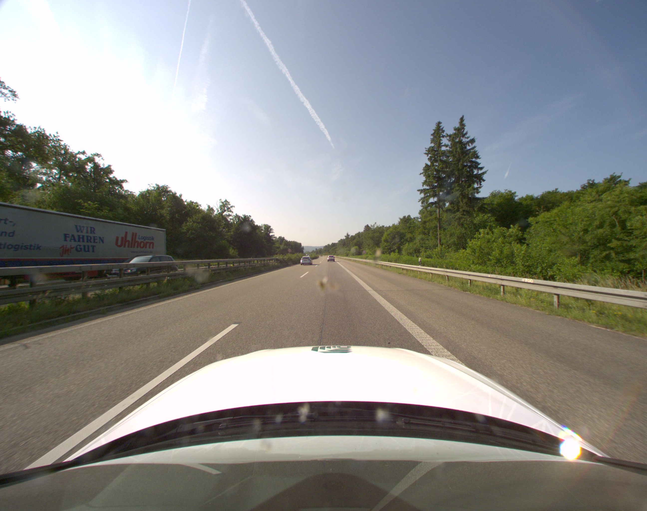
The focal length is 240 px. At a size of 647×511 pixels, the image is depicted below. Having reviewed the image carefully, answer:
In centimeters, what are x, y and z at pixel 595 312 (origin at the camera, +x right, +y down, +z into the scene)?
(618, 133, 558)

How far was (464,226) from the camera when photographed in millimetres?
45580

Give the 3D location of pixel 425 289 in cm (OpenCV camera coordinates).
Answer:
(419, 153, 1046)

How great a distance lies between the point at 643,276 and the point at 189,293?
26.0m

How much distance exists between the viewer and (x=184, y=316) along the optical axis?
6.39 m

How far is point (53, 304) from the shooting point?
252 inches

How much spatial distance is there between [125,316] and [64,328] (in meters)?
1.11

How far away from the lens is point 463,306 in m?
7.10

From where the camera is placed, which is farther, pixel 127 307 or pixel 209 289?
pixel 209 289

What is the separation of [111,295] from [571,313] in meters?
13.2

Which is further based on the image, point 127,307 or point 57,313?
point 127,307

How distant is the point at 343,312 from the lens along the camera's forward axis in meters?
6.42

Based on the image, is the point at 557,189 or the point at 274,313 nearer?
the point at 274,313

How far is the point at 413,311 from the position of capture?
6539 mm

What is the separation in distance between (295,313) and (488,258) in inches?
585

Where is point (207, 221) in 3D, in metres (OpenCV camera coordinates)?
(-29.53, -7.74, 59.19)

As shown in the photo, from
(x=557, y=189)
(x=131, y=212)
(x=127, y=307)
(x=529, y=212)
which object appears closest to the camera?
(x=127, y=307)

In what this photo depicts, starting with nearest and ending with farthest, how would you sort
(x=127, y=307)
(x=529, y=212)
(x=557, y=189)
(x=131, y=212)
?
(x=127, y=307) → (x=131, y=212) → (x=529, y=212) → (x=557, y=189)

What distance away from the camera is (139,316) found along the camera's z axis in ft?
21.0

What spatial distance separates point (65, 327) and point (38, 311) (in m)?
0.93

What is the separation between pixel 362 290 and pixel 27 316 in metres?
9.83

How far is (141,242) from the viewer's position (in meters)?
18.5

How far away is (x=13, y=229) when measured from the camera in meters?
11.1
